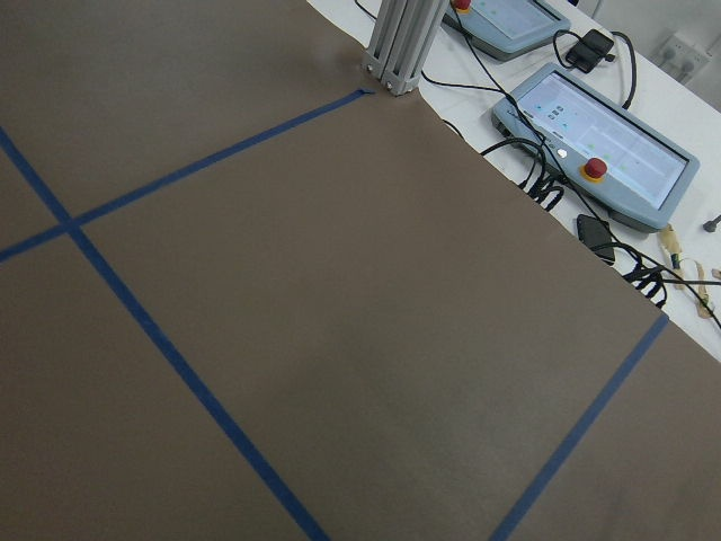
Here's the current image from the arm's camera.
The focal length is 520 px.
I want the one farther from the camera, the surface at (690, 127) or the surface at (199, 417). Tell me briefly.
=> Farther: the surface at (690, 127)
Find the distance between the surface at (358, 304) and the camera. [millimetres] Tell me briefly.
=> Close to 449 mm.
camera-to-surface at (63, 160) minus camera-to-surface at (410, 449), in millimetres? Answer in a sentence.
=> The surface at (63, 160) is 62 mm farther back.
